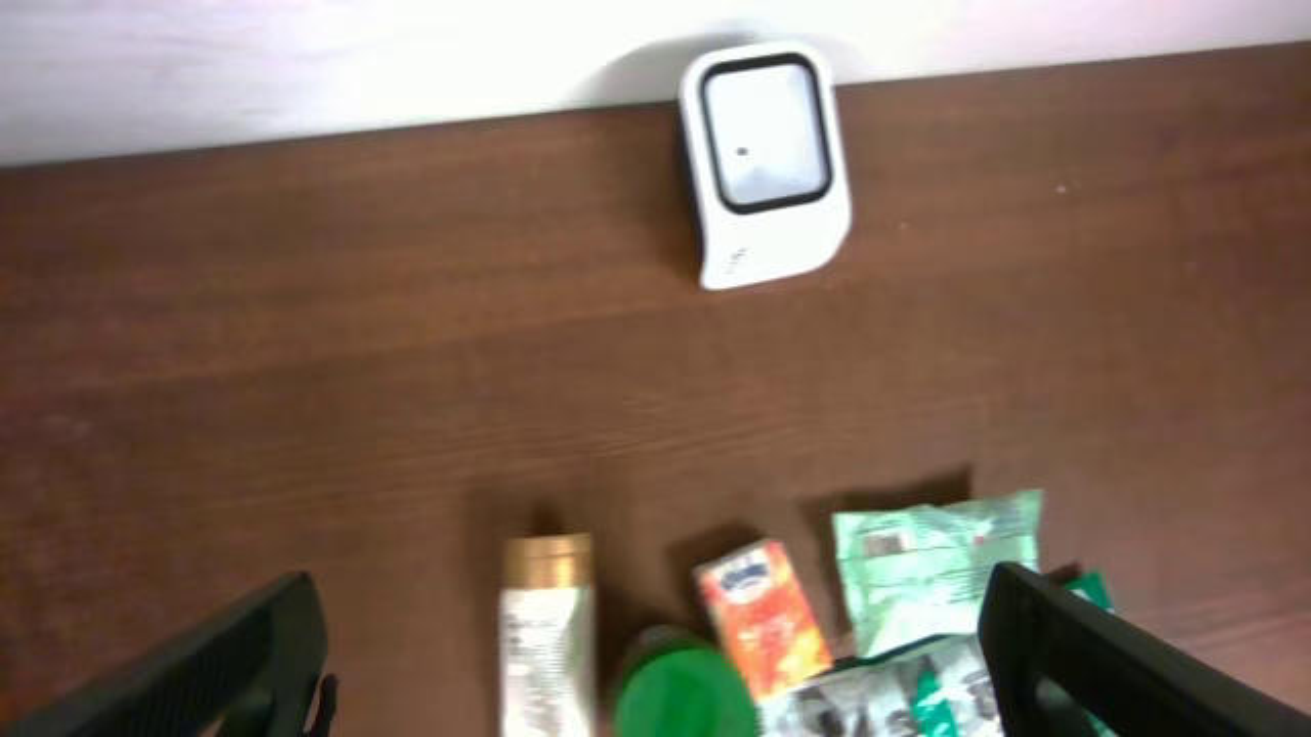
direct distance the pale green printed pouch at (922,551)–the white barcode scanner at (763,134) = 10.2 inches
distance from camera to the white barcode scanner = 15.0 inches
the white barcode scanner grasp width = 3.6 inches
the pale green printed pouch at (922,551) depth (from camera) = 15.2 inches
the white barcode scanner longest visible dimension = 5.4 inches
